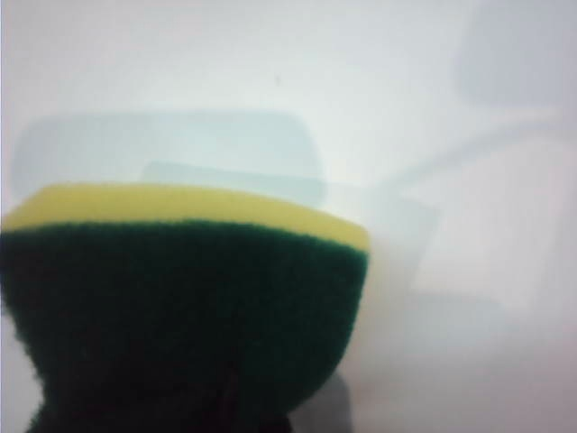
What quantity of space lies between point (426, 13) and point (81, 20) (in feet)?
0.264

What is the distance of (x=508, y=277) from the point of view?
0.089 metres

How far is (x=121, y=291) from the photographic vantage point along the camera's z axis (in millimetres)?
97

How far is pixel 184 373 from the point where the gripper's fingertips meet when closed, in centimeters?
1.7

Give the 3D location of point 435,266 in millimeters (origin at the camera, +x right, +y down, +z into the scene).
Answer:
(32, 11, 91)

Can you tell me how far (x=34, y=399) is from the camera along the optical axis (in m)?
0.108

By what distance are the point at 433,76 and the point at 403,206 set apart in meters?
0.028

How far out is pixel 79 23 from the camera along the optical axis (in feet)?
0.328

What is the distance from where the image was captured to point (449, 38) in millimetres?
85

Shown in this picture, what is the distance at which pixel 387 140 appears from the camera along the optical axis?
0.089 m

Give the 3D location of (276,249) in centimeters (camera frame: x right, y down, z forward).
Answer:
(-0.4, 0.8, 9.5)

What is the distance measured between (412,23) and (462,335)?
68 millimetres

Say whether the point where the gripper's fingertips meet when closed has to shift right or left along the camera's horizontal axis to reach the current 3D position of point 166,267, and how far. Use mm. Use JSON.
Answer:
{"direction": "left", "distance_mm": 21}

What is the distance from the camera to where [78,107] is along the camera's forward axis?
0.331ft

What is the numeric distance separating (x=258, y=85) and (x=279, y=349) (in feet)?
0.200

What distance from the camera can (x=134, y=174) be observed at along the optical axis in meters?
0.101

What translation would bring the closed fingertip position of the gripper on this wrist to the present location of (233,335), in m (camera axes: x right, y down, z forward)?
(-0.005, -0.009, 0.001)

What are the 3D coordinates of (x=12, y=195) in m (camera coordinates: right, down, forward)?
(-0.072, -0.005, 0.105)

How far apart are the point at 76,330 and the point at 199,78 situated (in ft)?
0.219

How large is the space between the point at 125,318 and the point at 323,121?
0.065 metres

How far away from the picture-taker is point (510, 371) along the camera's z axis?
0.089 metres
